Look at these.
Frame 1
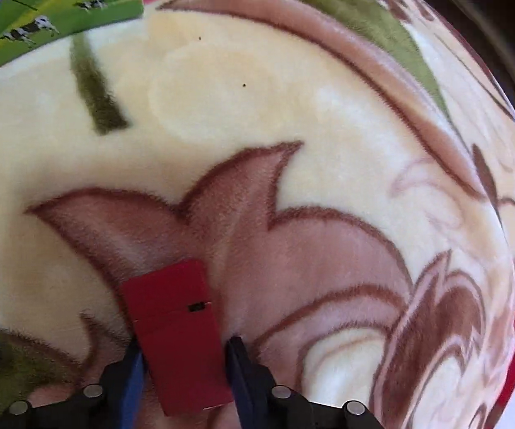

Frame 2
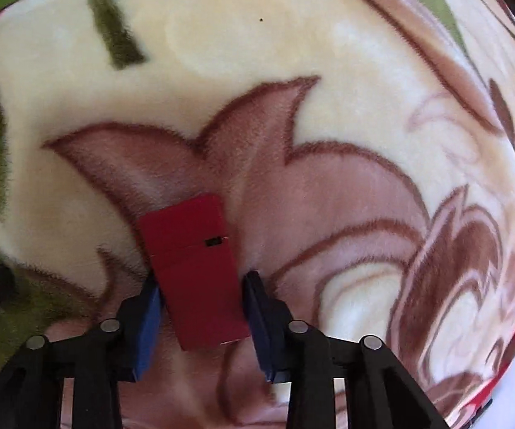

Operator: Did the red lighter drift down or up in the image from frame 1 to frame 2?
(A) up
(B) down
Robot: A
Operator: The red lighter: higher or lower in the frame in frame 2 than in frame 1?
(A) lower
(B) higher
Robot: B
